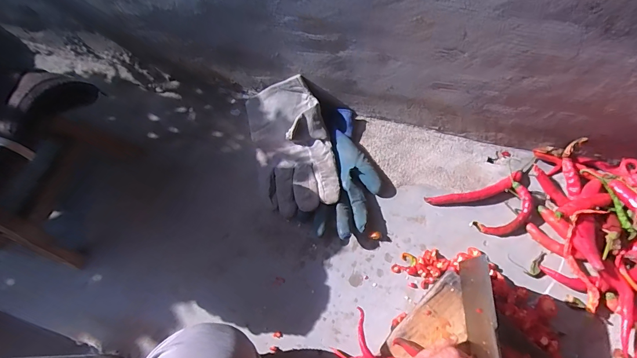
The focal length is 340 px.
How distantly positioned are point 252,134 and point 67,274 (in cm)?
35.7

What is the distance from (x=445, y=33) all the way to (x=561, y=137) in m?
0.26

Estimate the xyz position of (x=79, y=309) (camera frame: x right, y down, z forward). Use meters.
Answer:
(-0.357, 0.195, 0.510)

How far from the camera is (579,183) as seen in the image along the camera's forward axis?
0.50 metres

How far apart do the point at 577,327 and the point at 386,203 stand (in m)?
0.29

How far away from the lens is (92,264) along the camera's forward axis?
1.756 ft

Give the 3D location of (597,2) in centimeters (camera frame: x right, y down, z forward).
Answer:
(26.9, -17.1, 33.0)

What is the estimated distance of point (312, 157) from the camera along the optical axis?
55.3 cm

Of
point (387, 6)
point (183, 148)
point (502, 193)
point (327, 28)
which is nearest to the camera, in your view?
point (387, 6)

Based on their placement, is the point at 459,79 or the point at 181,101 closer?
the point at 459,79

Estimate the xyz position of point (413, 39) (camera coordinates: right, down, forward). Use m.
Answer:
(0.118, -0.173, 0.424)

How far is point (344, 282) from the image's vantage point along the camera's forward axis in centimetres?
48.7

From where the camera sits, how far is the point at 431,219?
1.698ft

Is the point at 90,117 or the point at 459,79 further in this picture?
the point at 90,117

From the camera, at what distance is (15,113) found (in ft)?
1.24

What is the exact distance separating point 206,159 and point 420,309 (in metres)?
0.42

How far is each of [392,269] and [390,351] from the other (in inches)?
4.24

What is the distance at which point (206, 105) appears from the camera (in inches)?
25.07

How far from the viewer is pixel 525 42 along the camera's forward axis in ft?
1.27

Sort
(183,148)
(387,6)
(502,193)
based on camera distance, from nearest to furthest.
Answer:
(387,6), (502,193), (183,148)

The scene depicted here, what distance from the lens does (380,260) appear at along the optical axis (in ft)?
1.62

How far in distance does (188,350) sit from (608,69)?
0.55 metres
